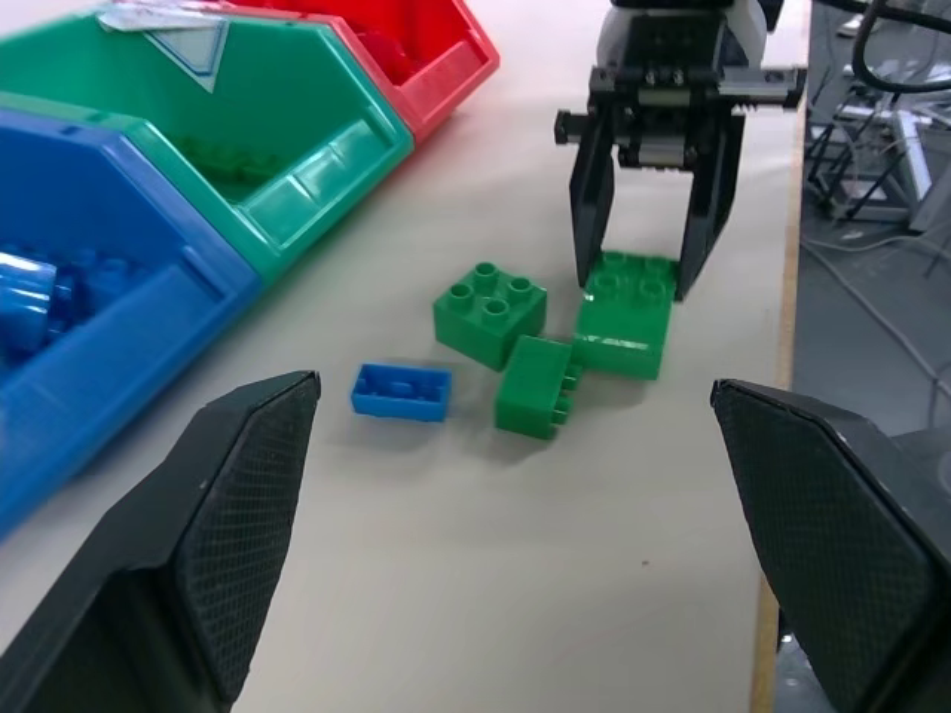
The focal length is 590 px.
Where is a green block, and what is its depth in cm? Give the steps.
Position in the image: (491, 308)
Endpoints: (467, 356), (510, 274)
Size in pixels = √((510 - 467)² + (356 - 274)²) = 93 px
True size ≈ 3.7 cm
Depth = focal length × true size / size in pixels = 590 × 3.7 / 93 = 23.5 cm
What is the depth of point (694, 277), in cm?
23.0
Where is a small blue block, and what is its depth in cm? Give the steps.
Position in the image: (388, 392)
Endpoints: (354, 388), (449, 396)
Size in pixels = √((449 - 354)² + (396 - 388)²) = 95 px
True size ≈ 3.4 cm
Depth = focal length × true size / size in pixels = 590 × 3.4 / 95 = 21.1 cm
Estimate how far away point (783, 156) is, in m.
0.33
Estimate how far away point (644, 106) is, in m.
0.22
